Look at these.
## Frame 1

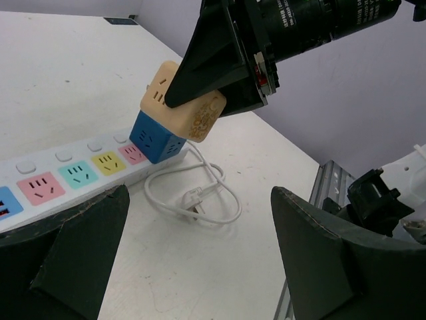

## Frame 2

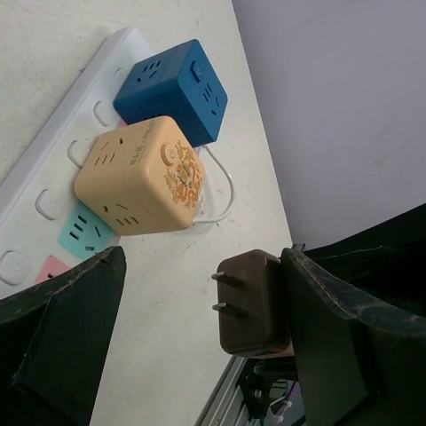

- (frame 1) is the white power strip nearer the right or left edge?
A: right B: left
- B
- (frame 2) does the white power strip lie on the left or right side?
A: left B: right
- A
